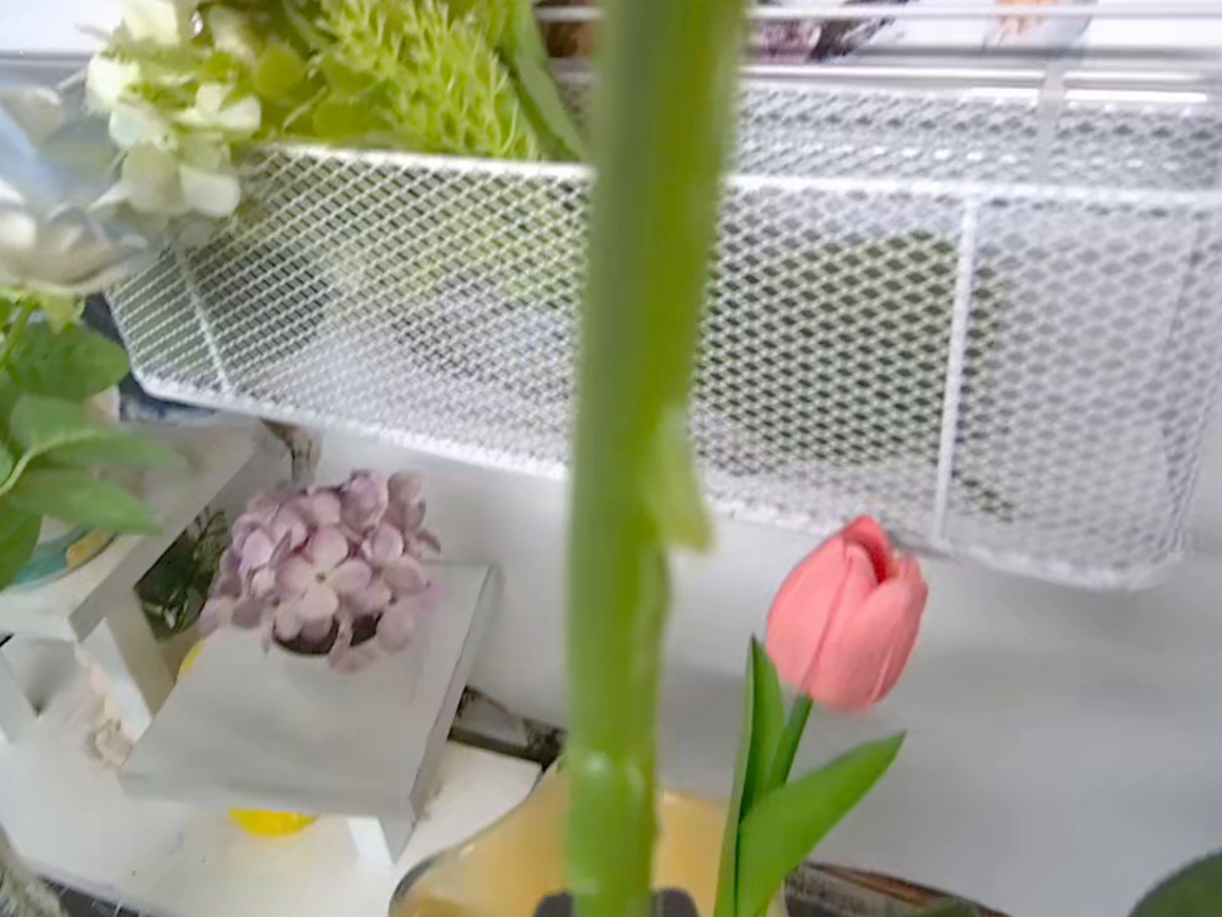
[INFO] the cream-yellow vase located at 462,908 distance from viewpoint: 30 centimeters
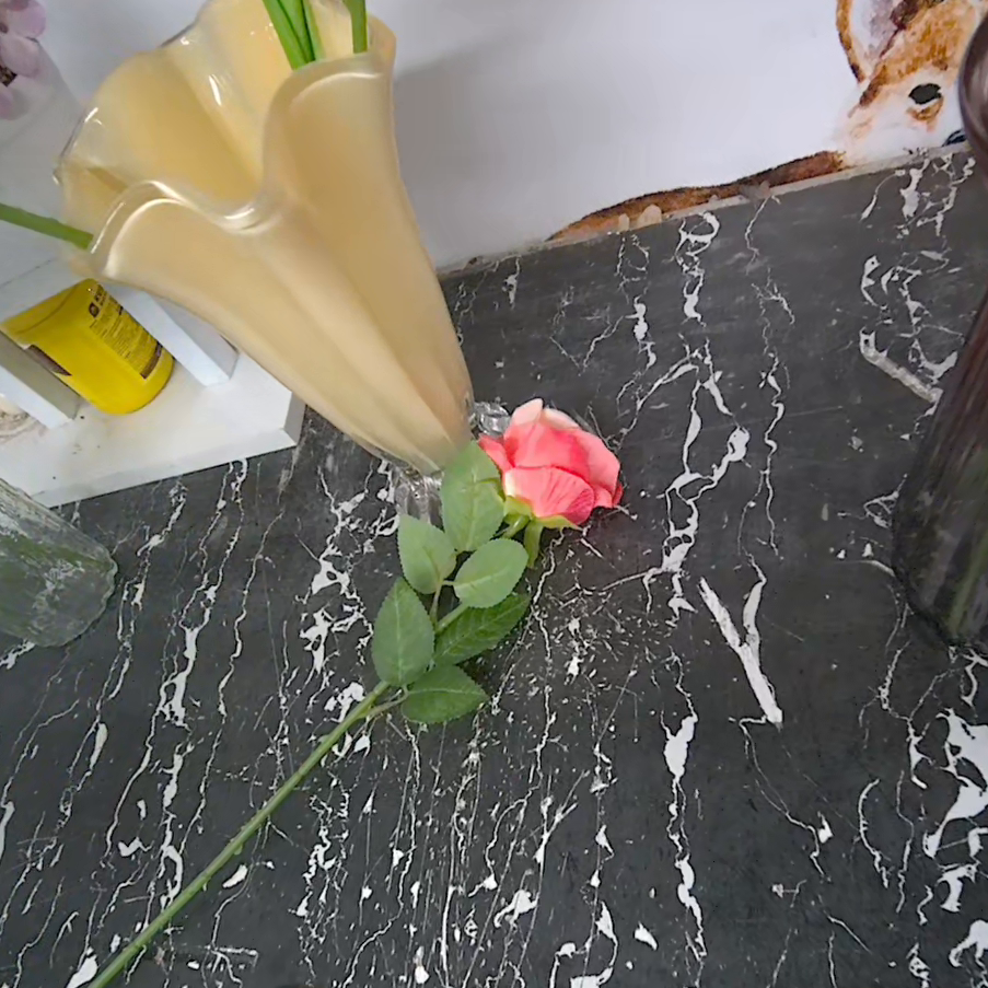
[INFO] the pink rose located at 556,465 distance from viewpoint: 39 centimeters
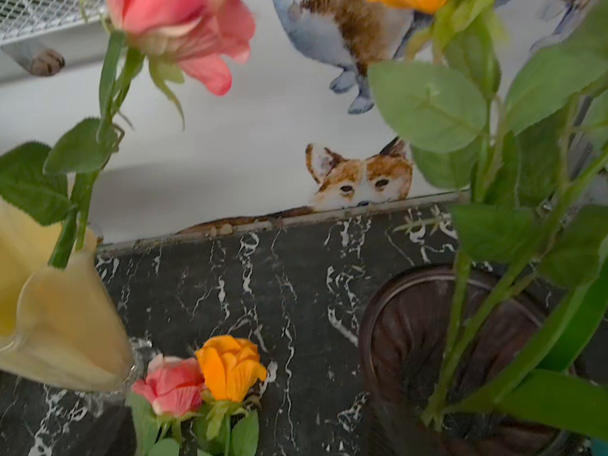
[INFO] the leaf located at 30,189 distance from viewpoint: 18 centimeters
